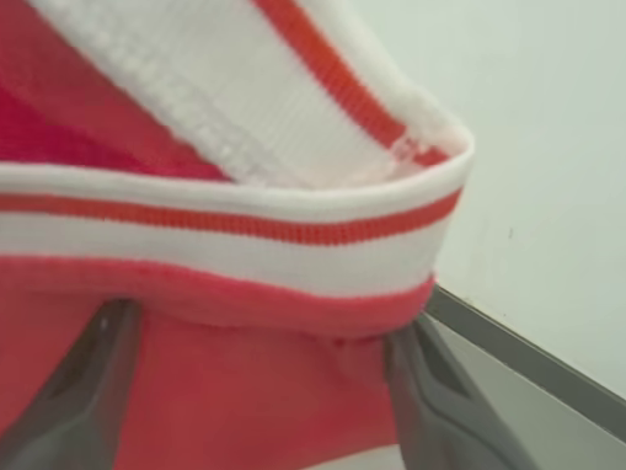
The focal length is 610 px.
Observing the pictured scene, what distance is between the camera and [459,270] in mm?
721

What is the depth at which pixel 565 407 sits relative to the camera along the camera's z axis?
677 millimetres

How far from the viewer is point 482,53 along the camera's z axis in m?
0.593

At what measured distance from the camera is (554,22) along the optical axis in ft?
1.745

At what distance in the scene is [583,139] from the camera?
55.0 centimetres

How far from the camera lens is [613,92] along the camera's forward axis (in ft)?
1.694

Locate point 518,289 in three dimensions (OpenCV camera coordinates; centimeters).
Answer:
(22.6, 6.0, 66.7)

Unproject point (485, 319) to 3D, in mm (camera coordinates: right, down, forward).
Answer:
(206, 100, 720)

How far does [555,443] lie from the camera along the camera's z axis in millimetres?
648

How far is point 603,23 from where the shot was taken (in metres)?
0.502

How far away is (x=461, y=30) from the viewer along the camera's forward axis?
600 mm
